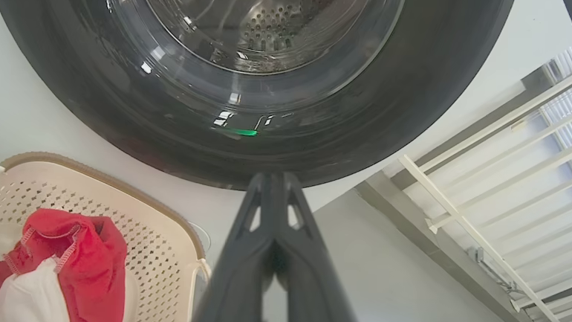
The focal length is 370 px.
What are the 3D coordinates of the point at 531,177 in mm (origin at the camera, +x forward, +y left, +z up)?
(1684, -1115, -73)

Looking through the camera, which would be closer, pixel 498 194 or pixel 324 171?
pixel 324 171

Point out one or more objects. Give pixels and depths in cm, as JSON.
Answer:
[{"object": "white railing", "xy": [503, 161], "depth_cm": 164.0}, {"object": "door", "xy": [466, 12], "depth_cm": 33.1}]

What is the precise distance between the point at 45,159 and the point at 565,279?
264.9 centimetres

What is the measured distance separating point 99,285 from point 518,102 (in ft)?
5.370

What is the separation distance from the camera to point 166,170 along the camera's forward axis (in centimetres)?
44.4

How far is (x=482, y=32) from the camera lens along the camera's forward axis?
0.338 m

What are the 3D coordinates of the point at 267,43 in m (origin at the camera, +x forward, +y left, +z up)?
(0.422, 0.022, 0.140)

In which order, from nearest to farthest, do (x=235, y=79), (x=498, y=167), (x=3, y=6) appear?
(x=3, y=6), (x=235, y=79), (x=498, y=167)

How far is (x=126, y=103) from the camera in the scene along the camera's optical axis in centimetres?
39.3

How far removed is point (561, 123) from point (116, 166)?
1672 mm

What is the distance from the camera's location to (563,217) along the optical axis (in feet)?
6.066

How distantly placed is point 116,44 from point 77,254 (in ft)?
0.703

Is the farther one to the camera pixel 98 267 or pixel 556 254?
pixel 556 254

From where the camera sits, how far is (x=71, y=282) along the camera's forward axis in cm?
36.6

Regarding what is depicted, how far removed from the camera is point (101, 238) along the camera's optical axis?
0.386 meters

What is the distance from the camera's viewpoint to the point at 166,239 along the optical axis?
21.85 inches

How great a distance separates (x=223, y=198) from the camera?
54.1 centimetres
